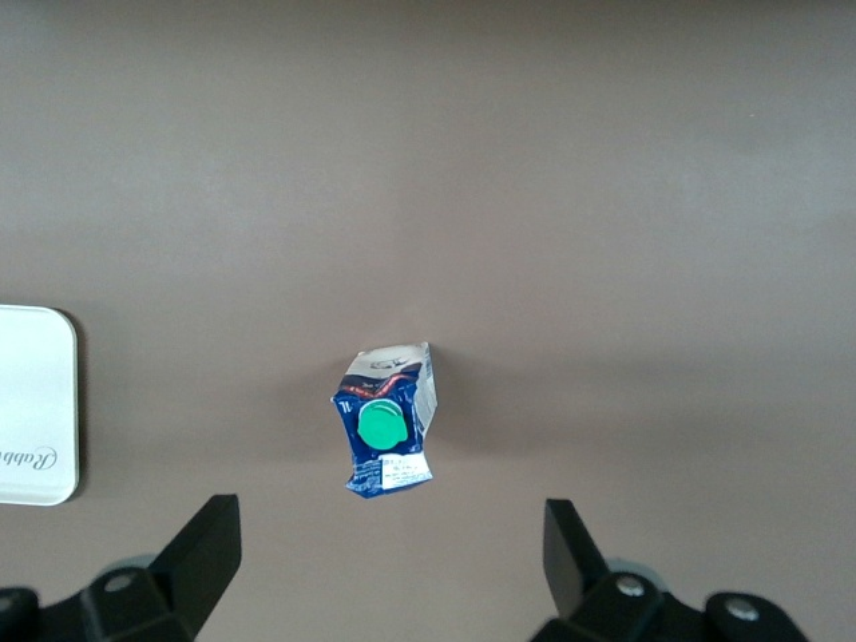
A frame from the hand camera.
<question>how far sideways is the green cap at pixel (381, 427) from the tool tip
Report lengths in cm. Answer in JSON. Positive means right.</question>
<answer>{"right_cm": -2.1}</answer>
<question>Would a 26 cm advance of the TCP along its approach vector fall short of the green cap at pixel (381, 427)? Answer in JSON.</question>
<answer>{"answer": false}</answer>
